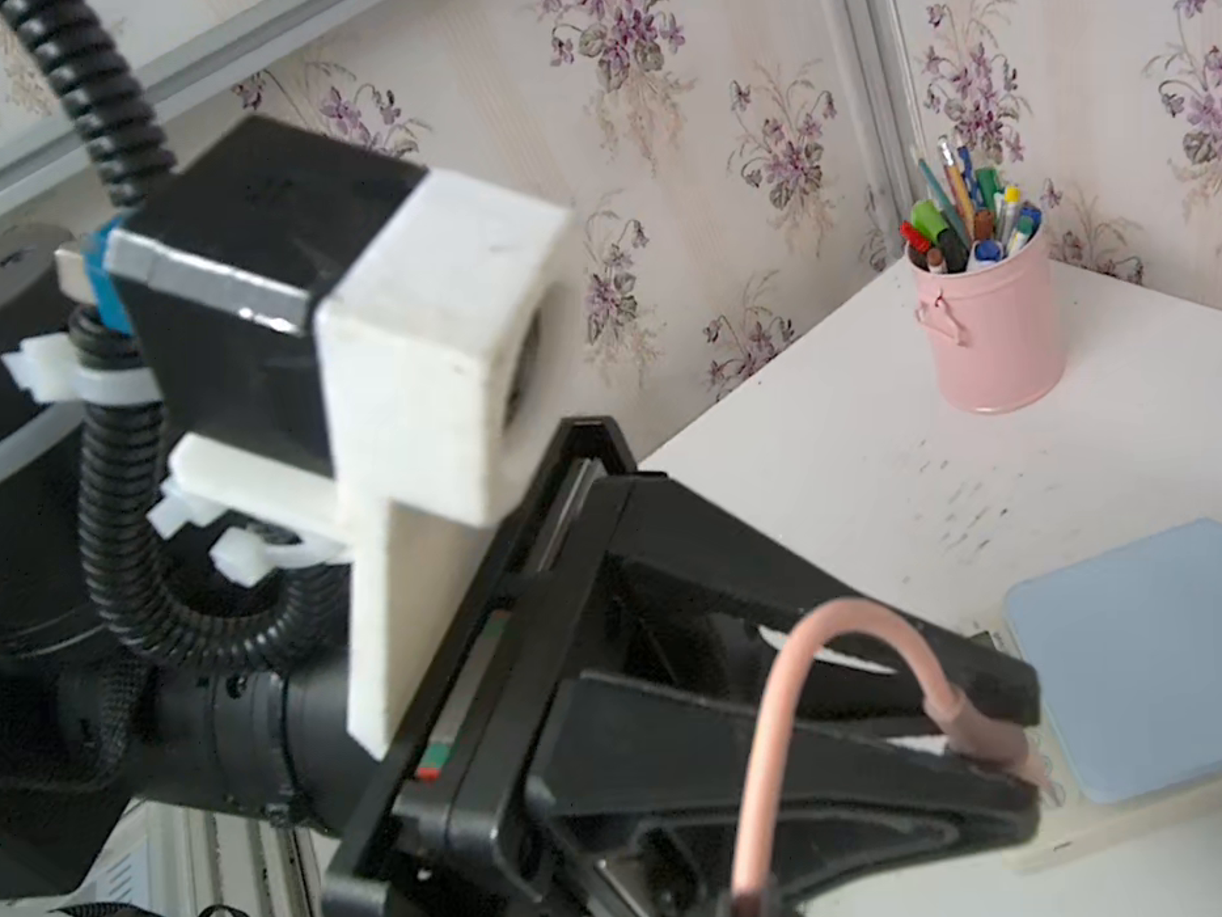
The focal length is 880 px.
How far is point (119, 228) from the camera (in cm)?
9.5
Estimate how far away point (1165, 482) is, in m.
0.548
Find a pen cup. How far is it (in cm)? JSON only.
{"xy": [986, 316], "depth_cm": 59.2}
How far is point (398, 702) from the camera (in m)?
0.146
